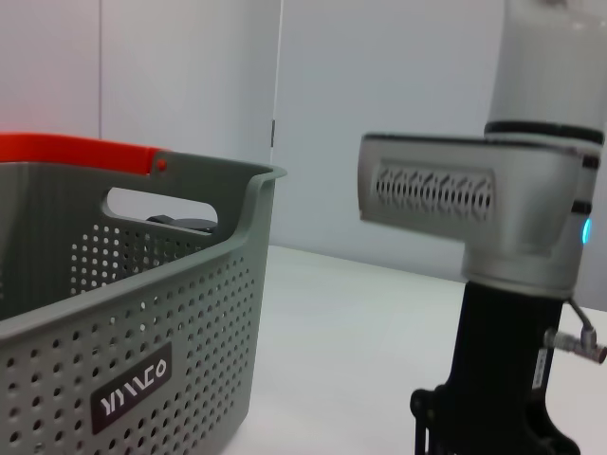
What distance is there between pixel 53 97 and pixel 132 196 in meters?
0.160

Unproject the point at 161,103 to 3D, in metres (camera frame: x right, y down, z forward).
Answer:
(-0.156, -0.147, 0.668)

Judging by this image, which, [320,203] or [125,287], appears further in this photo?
[320,203]

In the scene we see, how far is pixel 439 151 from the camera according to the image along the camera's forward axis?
260mm

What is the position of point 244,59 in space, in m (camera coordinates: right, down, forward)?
(-0.074, -0.243, 0.817)

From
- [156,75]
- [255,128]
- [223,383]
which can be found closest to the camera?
[223,383]

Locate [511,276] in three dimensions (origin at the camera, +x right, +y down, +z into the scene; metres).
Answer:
(0.093, 0.020, 0.251)

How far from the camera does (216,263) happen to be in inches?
13.07

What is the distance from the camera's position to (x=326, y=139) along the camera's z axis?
0.901 metres

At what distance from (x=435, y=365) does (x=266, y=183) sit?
0.289 meters

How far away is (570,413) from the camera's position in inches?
19.35

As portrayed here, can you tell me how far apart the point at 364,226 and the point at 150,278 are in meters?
0.661

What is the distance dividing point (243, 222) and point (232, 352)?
89mm

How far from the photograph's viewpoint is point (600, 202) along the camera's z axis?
807 millimetres

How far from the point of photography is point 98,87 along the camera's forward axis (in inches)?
22.67

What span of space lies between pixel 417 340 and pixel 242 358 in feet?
0.888

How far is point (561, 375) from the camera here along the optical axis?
56.1 centimetres

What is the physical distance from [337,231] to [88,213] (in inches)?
19.12

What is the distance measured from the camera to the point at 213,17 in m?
0.738

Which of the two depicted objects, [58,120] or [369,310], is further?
[369,310]

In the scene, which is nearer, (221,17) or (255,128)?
(221,17)

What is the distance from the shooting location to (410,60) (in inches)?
33.14

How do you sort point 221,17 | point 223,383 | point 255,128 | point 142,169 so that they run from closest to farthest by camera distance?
point 223,383
point 142,169
point 221,17
point 255,128
